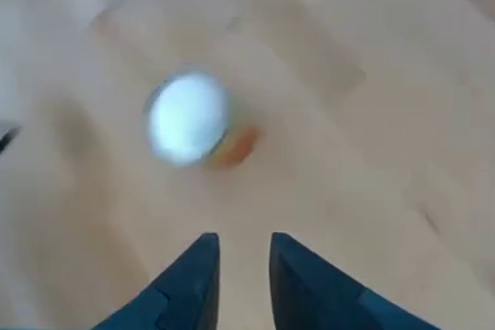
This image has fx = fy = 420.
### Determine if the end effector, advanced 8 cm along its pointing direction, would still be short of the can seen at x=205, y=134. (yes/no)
Yes

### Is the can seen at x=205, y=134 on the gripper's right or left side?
left

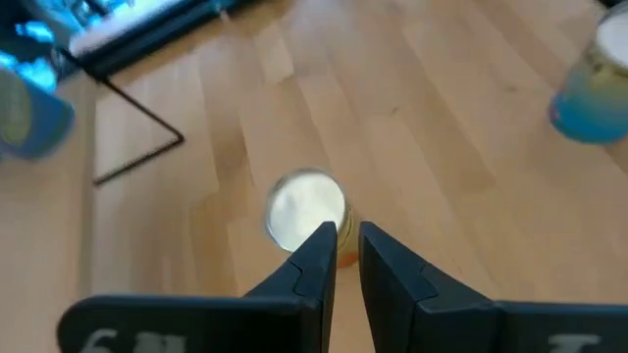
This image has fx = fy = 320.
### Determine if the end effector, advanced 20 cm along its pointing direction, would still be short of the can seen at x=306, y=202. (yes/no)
No

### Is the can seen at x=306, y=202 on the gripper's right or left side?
left

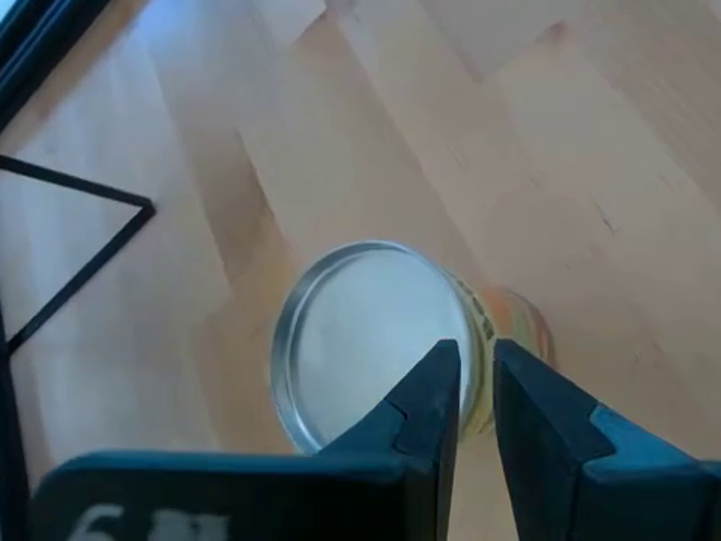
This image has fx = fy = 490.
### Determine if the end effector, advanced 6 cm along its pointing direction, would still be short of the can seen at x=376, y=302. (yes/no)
No

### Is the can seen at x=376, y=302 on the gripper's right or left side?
left

